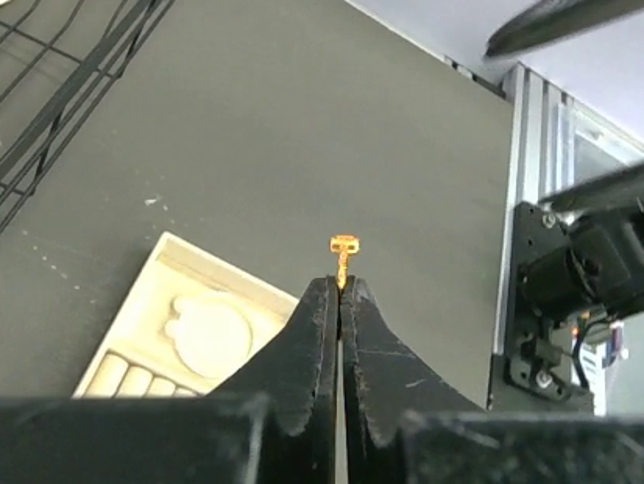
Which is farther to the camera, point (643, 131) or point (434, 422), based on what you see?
point (643, 131)

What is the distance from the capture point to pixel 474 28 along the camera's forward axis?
711 millimetres

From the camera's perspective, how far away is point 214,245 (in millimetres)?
453

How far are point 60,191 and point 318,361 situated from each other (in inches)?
14.62

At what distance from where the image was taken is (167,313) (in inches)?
16.13

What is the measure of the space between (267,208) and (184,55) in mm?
152

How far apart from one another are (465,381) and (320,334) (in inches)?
16.86

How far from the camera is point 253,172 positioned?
1.624ft

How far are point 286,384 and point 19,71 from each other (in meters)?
0.434

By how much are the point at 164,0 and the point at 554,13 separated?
477 millimetres

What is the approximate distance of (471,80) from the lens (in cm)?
68.5

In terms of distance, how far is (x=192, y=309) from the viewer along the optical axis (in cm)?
41.6

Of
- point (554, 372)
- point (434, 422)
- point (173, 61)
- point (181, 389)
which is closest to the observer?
point (434, 422)

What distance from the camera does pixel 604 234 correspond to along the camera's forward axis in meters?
0.466

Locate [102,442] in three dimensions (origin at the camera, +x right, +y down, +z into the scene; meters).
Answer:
(-0.012, 0.011, 0.033)

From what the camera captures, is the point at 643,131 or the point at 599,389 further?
the point at 643,131

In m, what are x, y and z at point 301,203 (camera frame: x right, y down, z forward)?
(-0.017, -0.032, 0.504)

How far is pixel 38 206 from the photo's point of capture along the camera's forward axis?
15.96 inches

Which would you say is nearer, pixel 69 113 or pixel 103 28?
pixel 69 113

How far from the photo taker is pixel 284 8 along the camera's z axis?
59.3 cm

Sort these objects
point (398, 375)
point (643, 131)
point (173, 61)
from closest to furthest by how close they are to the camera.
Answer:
point (398, 375) → point (173, 61) → point (643, 131)

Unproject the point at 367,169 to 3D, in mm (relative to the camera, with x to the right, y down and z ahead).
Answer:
(41, -66, 554)

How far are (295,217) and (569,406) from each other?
0.294 metres
